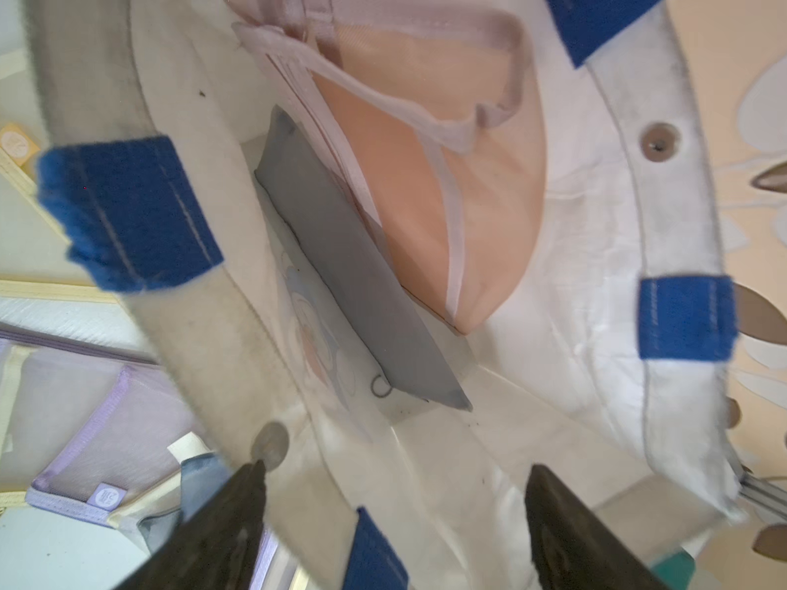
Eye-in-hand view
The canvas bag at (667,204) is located 165mm from the end effector's fingertips.
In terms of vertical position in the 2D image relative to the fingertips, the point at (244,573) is further down.
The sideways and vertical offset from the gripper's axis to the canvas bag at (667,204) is 126mm to the right and 54mm up.
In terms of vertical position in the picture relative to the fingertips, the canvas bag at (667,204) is further up.
